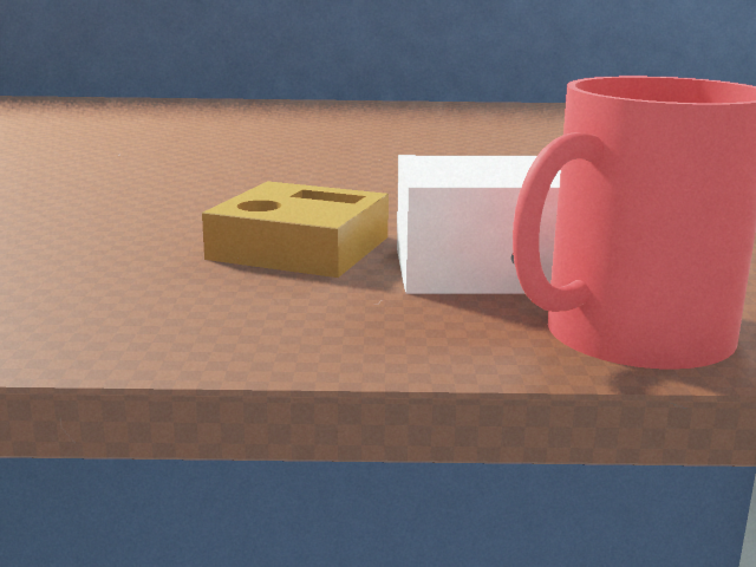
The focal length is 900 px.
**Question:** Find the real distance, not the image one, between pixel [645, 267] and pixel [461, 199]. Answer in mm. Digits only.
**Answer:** 102

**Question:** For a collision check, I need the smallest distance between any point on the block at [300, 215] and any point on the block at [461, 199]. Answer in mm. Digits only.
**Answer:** 12

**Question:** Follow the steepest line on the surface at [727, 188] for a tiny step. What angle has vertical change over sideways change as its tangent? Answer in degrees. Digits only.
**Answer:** 90

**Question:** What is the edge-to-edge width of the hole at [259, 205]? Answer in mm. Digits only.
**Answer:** 24

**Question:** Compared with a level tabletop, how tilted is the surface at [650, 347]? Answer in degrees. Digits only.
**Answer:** 90

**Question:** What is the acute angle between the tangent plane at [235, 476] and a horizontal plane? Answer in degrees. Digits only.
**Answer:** 90

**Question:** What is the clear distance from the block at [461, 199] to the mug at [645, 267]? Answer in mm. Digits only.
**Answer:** 10

